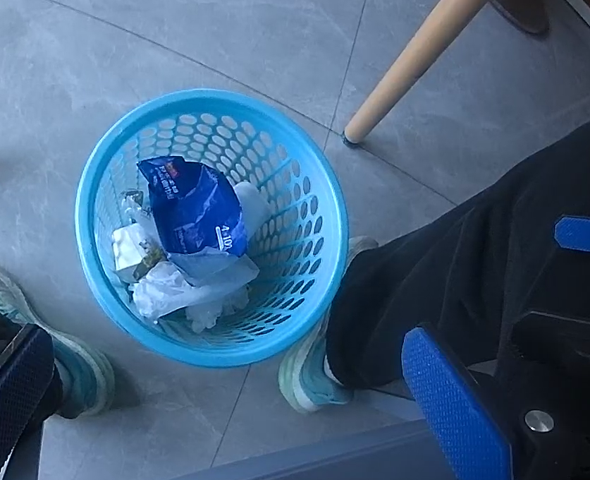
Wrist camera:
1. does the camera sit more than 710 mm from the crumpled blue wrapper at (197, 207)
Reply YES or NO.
NO
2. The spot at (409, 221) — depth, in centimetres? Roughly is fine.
Approximately 81 cm.
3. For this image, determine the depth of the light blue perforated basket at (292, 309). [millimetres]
Its depth is about 451 mm.
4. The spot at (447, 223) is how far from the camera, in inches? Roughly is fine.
About 17 in from the camera.
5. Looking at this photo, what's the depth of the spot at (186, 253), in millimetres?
Looks like 427 mm.
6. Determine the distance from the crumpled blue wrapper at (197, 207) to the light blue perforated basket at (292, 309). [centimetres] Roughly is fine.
Roughly 15 cm.
